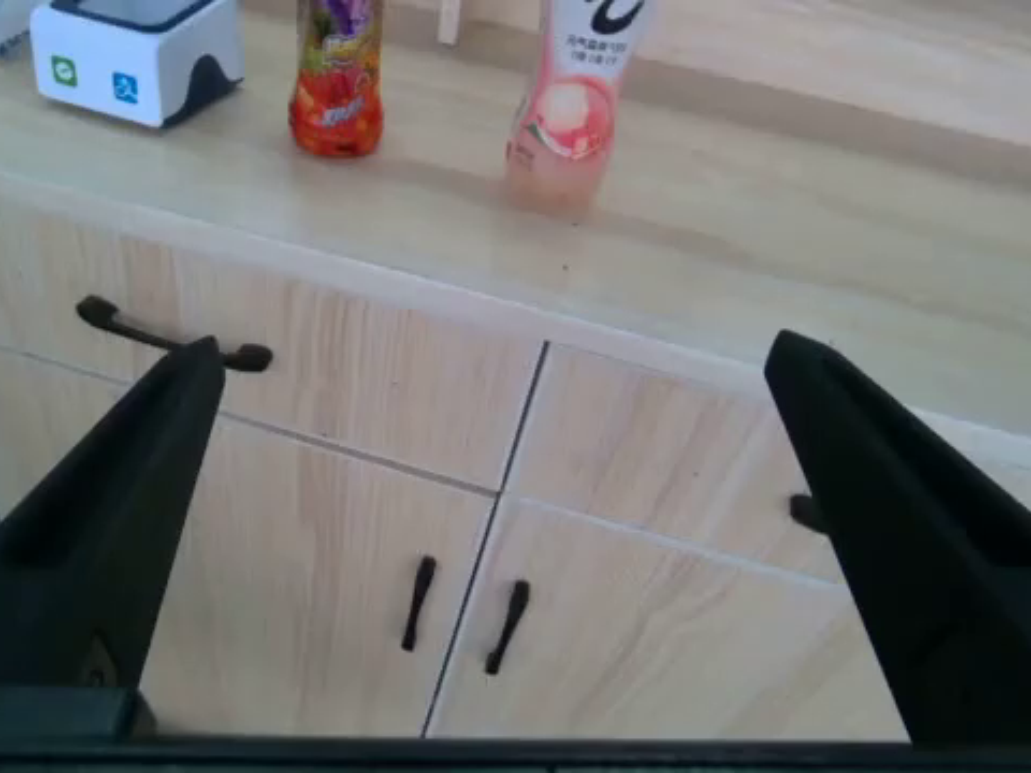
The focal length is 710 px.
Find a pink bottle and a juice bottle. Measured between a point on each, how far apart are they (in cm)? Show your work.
Pink bottle: pixel (574, 97), depth ≈ 39.9 cm
Juice bottle: pixel (338, 78), depth ≈ 43.5 cm
Offset in the image plane ≈ 14.2 cm
Depth offset = 43.5 - 39.9 = 3.6 cm
Straight-line distance = √(offset in the image plane² + depth offset²) = √(14.2² + 3.6²) = 14.6 cm
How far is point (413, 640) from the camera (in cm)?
62.6
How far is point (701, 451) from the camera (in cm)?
41.1
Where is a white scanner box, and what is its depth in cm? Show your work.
Location: (134, 52)
Edges: (33, 64), (243, 64)
Span in pixels = 243 - 33 = 210 px
Real span ≈ 13.8 cm
Distance = focal length × real span / span in pixels = 710 × 13.8 / 210 = 46.7 cm
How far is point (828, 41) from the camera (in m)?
0.688
